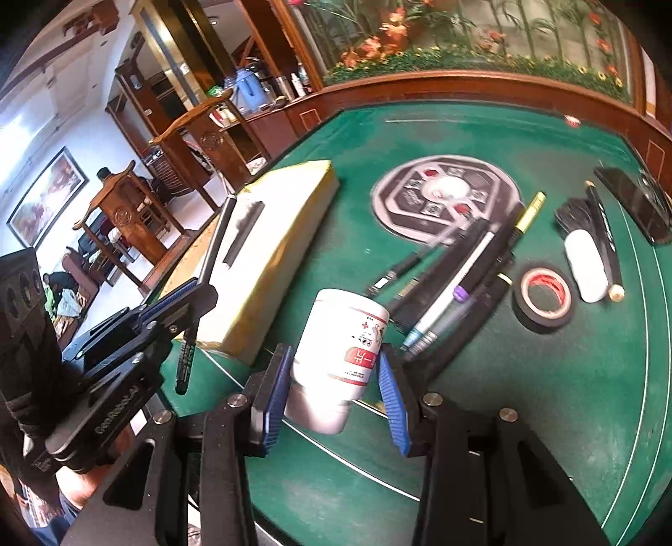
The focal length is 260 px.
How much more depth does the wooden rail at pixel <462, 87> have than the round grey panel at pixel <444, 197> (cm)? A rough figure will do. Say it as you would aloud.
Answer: fifty-five centimetres
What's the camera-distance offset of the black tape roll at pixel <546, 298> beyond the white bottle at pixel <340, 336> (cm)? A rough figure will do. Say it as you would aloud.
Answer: six centimetres
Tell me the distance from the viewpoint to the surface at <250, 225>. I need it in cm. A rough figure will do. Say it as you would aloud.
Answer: thirty-eight centimetres
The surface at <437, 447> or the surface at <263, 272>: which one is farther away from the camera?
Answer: the surface at <263, 272>
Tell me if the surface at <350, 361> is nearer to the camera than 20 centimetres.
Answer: yep
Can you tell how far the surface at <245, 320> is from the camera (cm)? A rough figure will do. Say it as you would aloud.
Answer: twenty-one centimetres
